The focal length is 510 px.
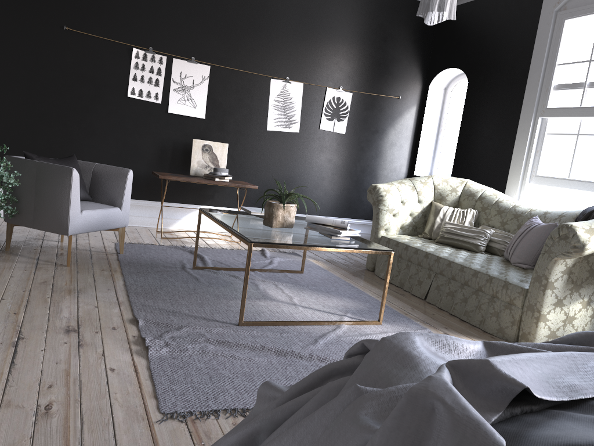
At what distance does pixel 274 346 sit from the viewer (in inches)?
117

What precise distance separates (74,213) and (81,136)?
2210 mm

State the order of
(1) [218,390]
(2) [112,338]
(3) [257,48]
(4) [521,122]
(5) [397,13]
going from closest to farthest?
(1) [218,390], (2) [112,338], (4) [521,122], (3) [257,48], (5) [397,13]

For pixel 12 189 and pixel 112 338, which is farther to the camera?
pixel 12 189

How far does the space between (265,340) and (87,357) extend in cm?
102

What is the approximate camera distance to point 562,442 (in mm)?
871

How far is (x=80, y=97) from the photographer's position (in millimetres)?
5866

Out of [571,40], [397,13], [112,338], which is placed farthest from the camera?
[397,13]

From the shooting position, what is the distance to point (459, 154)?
6879 mm

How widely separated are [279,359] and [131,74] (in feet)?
14.7

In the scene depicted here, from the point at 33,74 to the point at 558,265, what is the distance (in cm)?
550

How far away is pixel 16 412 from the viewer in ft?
6.62

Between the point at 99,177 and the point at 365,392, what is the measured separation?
13.9ft

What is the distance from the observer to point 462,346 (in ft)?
4.48

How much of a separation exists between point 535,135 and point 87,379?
203 inches

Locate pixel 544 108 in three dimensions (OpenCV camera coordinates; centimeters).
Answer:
(267, -135, 555)

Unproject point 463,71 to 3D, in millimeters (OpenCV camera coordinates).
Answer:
(2238, -2174, 6902)

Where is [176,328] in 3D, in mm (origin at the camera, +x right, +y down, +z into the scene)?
(-728, 576, 3098)

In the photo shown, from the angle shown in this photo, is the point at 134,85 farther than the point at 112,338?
Yes

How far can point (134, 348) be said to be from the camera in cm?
278

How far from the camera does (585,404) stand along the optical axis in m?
1.12

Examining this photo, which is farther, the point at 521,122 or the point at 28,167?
the point at 521,122

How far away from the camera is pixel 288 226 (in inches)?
157
